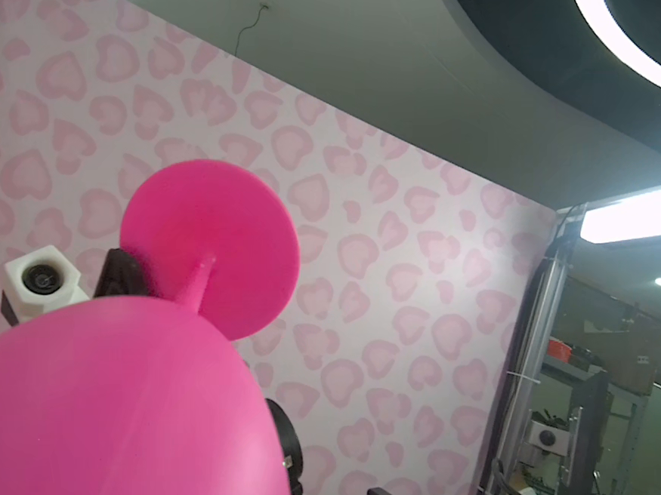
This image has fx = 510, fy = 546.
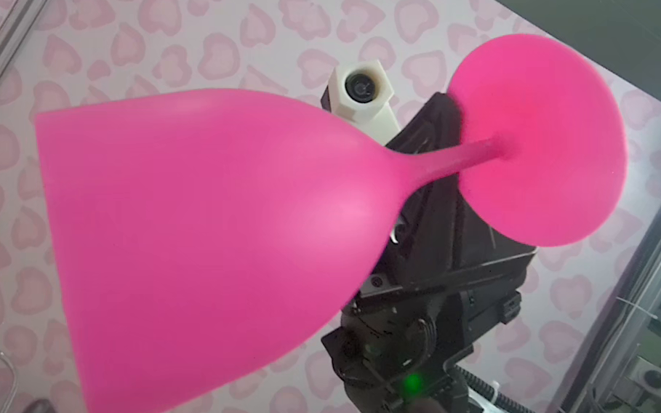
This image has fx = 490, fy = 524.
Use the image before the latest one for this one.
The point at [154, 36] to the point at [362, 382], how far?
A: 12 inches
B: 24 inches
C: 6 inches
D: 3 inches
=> B
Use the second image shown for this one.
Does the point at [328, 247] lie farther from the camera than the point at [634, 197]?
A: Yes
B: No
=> B
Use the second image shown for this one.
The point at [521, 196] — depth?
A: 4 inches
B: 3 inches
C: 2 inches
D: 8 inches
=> D
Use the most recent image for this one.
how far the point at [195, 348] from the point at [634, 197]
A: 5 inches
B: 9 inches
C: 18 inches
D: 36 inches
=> D
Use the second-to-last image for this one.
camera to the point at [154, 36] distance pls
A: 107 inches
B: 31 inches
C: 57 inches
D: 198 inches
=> B
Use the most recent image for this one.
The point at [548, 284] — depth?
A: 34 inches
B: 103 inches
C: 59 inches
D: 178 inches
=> A
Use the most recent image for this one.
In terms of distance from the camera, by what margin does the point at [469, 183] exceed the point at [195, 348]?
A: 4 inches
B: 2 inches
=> A
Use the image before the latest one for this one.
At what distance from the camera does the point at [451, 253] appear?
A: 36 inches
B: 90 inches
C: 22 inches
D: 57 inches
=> A
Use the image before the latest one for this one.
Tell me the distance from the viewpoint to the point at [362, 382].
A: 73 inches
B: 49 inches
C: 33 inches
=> C
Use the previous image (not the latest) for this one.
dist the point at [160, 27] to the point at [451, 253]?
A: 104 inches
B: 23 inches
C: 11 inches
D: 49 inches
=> B
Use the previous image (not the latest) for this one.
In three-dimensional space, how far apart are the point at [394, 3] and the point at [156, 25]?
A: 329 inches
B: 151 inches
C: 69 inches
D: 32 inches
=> C
